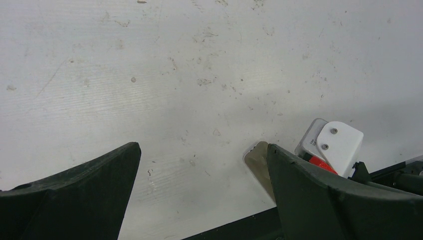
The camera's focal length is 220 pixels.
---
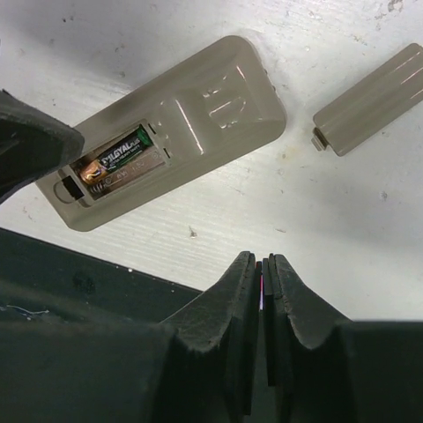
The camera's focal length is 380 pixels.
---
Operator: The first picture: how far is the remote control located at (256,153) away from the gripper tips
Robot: Approximately 21.0 cm.
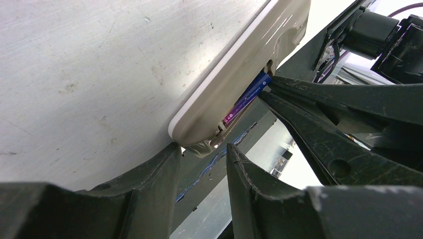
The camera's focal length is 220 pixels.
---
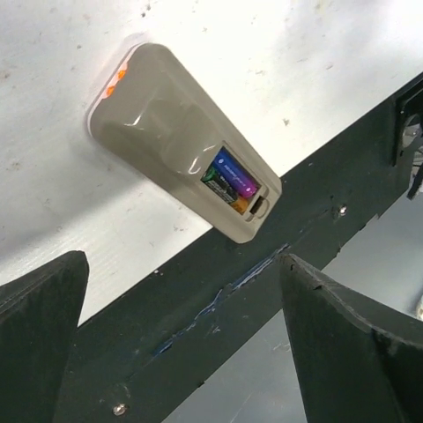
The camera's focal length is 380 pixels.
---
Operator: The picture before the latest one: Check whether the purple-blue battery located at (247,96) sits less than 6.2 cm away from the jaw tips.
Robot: Yes.
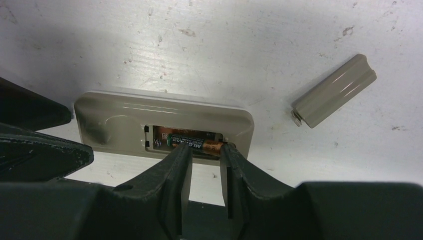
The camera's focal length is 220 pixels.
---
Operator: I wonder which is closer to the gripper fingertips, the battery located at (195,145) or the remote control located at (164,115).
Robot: The battery.
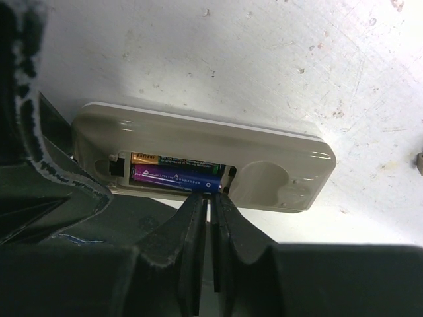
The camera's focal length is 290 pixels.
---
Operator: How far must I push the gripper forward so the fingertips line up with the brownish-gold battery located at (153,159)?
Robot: Approximately 0.5 cm.
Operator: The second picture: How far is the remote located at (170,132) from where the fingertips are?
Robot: Approximately 7.1 cm.
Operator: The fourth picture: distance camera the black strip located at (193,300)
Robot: Approximately 25.9 cm.
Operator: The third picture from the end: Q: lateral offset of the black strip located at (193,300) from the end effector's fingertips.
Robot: Right: 0.4 cm.
